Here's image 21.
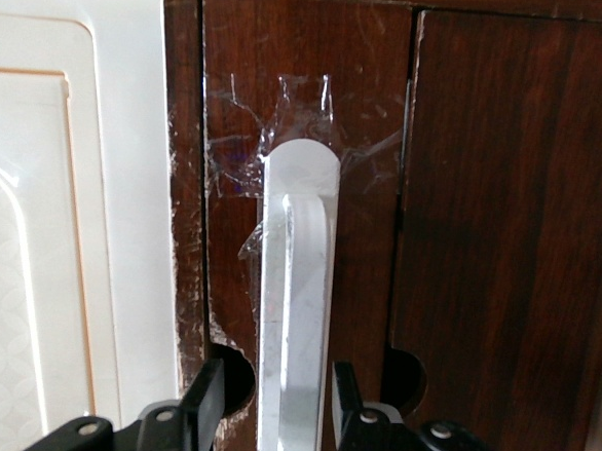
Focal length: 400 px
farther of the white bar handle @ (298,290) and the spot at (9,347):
the spot at (9,347)
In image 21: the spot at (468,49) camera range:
0.155 m
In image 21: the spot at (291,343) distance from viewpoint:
0.143 m
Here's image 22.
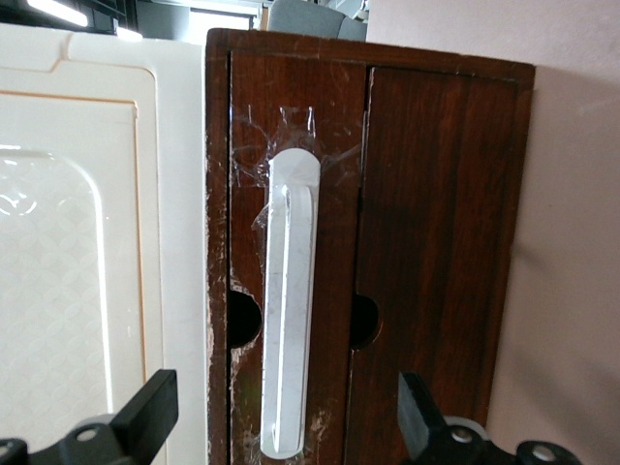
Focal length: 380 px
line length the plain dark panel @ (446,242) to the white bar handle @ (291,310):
0.117 m
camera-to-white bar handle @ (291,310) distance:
0.211 m
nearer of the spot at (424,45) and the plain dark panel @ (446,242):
the plain dark panel @ (446,242)
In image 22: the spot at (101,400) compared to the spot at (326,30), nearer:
the spot at (101,400)
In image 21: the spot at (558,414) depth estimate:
0.204 m
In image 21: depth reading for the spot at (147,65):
0.156 m
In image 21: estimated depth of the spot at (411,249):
0.172 m
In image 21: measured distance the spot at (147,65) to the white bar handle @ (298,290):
0.105 m
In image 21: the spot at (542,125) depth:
0.166 m
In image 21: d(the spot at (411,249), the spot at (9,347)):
0.185 m
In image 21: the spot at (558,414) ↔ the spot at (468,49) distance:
0.187 m
